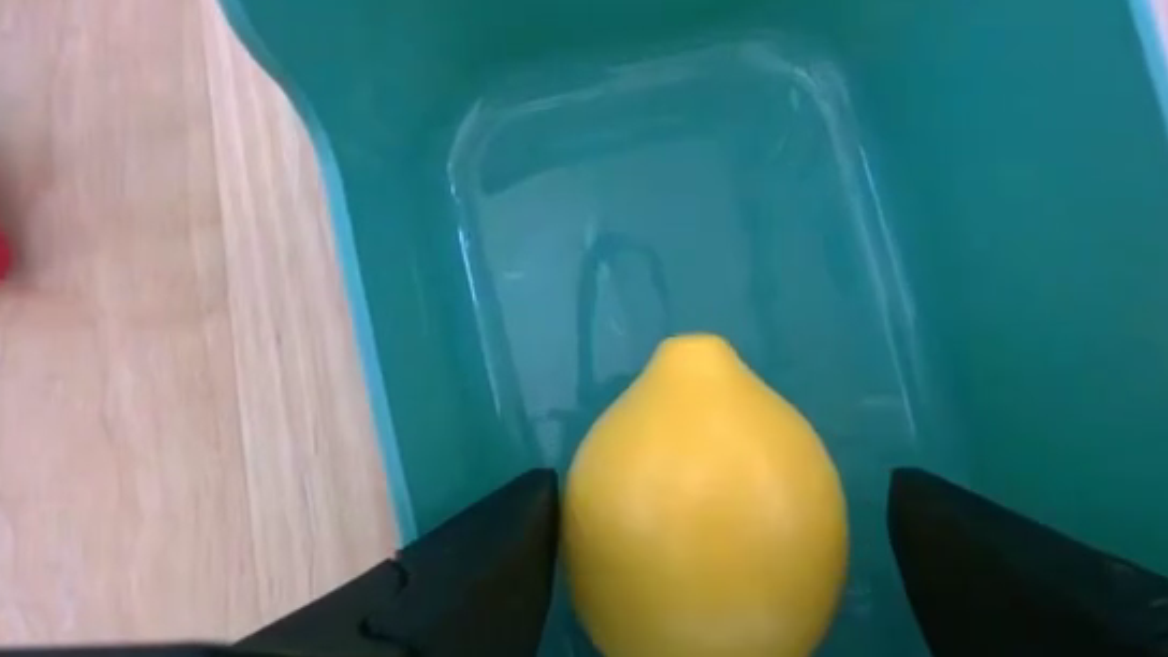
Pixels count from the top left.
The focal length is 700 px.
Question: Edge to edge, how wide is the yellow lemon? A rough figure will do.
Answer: 4 cm.

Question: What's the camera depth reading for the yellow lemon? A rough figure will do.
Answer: 9 cm.

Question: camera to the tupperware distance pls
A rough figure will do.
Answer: 11 cm.

